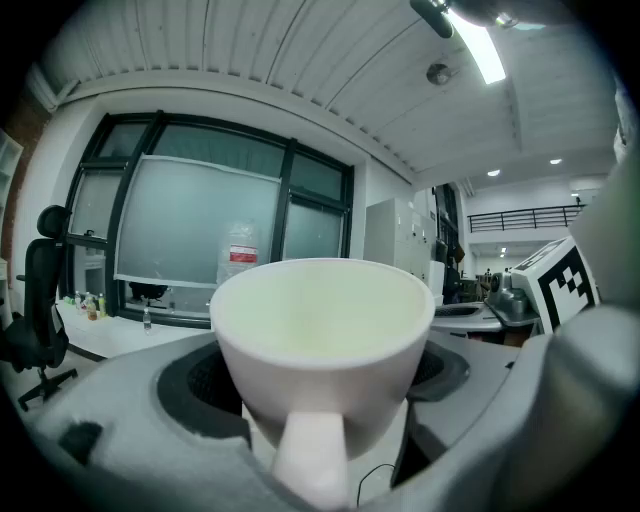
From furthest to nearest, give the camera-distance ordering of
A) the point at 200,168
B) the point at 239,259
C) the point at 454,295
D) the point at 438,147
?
the point at 454,295 → the point at 438,147 → the point at 200,168 → the point at 239,259

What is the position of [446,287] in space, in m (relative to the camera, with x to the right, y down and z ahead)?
(2.119, 0.532, 2.074)

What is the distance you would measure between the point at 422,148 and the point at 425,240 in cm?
135.6

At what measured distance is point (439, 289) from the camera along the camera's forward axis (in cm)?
181.6

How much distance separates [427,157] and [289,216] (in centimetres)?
225.6

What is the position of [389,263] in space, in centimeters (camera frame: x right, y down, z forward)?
(66.7, 7.3, 137.4)

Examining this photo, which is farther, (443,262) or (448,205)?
(448,205)

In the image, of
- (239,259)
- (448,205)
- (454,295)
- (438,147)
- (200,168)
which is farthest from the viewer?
(448,205)

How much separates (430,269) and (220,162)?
9.155 ft

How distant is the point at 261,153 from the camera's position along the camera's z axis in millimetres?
1507

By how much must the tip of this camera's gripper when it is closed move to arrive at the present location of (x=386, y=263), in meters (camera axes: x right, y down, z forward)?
(0.640, 0.021, 1.293)

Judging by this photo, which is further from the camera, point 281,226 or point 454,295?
point 454,295

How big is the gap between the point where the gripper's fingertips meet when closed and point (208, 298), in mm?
1629

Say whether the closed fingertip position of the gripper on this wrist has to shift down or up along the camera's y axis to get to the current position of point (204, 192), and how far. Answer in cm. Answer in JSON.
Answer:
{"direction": "up", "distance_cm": 66.4}

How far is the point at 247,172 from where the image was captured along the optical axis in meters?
1.373

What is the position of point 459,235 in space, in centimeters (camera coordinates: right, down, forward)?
(512.4, -75.1, 436.9)

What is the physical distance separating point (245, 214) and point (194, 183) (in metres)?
0.607

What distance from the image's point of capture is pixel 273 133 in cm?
145.2

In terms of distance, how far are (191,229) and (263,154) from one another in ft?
3.766

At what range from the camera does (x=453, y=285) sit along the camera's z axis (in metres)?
2.043

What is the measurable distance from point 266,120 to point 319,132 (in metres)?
0.597

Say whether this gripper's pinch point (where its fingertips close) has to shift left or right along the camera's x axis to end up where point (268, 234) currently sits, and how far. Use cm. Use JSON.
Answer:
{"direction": "left", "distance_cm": 54.3}

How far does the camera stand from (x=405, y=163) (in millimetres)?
2065

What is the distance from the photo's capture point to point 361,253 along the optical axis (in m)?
1.696

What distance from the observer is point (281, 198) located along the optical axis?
1486 millimetres

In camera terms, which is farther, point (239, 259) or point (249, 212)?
point (249, 212)

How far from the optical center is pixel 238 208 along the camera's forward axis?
1359mm
